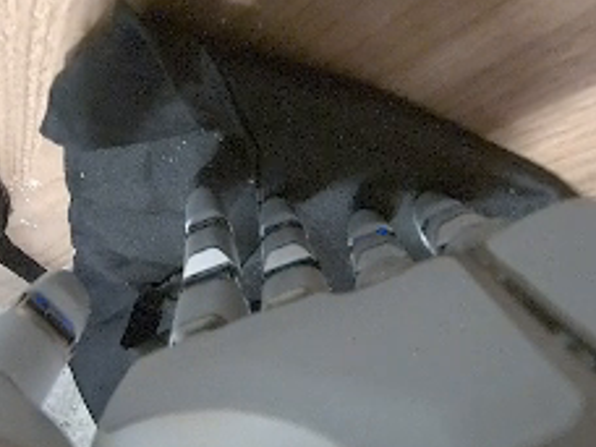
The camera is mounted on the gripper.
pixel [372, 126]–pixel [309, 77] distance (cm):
2
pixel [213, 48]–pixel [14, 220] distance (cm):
28
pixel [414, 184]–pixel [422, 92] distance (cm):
2
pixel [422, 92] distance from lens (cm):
15
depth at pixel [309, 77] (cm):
14
